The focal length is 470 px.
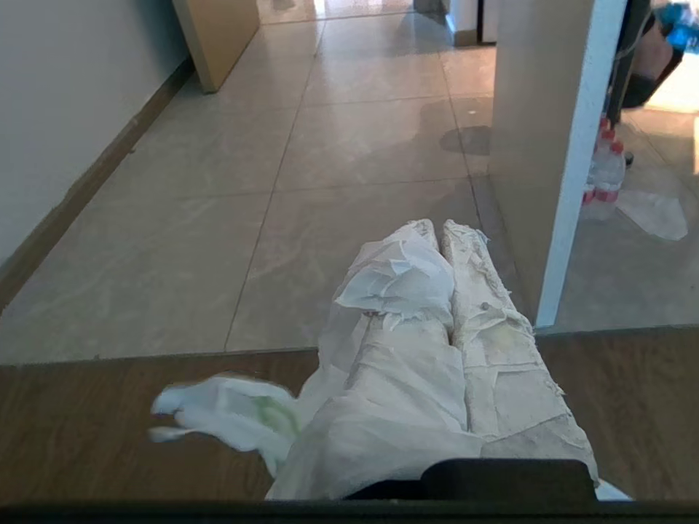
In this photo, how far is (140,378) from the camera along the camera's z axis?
102.5 cm

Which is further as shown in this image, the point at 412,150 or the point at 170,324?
the point at 412,150

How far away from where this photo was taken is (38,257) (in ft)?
4.499

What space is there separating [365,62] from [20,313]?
170.4 centimetres

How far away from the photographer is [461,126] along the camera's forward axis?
5.426ft

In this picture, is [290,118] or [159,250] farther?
[290,118]

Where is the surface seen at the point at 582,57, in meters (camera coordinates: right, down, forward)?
(0.312, -0.276, 0.603)

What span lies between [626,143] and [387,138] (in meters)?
0.790

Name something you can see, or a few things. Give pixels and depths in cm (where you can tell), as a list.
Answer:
- trash bag (395, 281)
- flat white scrap (654, 214): 117.5 cm

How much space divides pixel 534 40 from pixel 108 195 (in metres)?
1.361

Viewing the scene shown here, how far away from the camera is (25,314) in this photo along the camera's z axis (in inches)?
47.99

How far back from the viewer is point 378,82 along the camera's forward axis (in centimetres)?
203.1

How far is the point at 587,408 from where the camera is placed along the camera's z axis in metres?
0.822

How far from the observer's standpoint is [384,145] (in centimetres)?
162.0

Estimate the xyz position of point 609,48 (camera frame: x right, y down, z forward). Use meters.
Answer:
(0.337, -0.278, 0.579)

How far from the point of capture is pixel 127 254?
4.420ft

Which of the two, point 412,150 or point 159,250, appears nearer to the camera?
point 159,250

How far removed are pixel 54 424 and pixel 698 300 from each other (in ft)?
4.441
